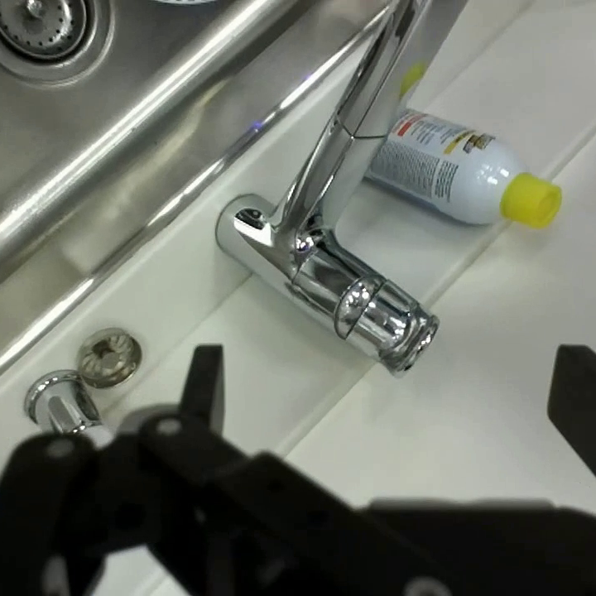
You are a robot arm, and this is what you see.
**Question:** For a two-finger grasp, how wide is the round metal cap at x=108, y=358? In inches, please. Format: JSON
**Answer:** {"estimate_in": 2}

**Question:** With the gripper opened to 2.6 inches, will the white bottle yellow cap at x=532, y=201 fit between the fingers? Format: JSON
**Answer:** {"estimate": true}

